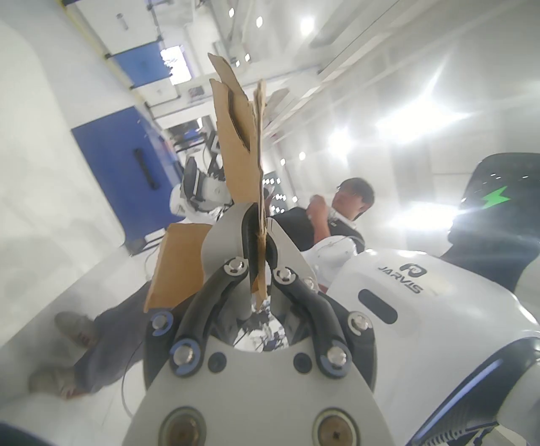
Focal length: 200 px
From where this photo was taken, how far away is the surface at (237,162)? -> That's 5 inches.
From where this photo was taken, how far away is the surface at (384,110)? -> That's 173 inches.
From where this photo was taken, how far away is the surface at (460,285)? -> That's 10 inches.
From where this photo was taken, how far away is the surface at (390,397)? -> That's 9 inches.
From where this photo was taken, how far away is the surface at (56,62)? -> That's 73 inches.
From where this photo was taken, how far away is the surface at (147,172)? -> That's 26 inches.
